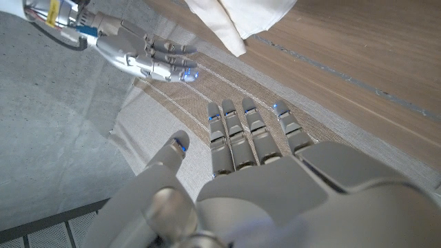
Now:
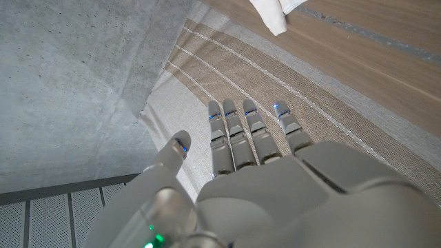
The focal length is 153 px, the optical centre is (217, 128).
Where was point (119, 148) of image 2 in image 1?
[87, 173]
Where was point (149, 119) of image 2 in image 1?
[120, 138]
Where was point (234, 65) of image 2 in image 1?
[204, 80]
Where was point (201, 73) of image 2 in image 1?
[173, 88]
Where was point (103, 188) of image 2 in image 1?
[70, 221]
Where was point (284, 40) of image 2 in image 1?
[246, 57]
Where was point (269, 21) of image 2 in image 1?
[229, 45]
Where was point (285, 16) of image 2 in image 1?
[243, 40]
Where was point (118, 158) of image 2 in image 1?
[86, 184]
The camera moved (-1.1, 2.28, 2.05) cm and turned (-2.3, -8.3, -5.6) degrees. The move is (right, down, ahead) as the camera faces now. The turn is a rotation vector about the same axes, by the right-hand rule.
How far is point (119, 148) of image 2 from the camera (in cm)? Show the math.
In image 1: (87, 173)
Lens distortion: small
Without the rotation = (87, 173) rotated by (2.3, 8.3, 5.6) degrees = (119, 152)
Shift in y = 152 - 148 = 4 px, too small to triangulate
Depth by eye ~ 127.8 cm
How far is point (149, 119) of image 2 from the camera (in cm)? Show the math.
In image 1: (120, 138)
Lens distortion: small
Without the rotation = (120, 138) rotated by (2.3, 8.3, 5.6) degrees = (148, 124)
Shift in y = 124 - 119 = 5 px, too small to triangulate
Depth by eye ~ 110.0 cm
